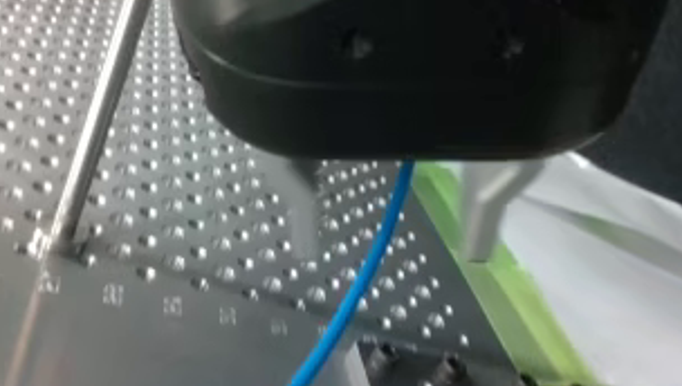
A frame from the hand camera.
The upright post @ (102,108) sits 0.217 m from the camera.
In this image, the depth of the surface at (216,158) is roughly 0.344 m.
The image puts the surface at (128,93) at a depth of 0.366 m.
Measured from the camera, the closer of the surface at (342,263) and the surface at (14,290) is the surface at (14,290).
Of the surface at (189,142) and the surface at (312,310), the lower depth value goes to the surface at (312,310).
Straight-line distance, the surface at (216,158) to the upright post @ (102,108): 0.129 m.
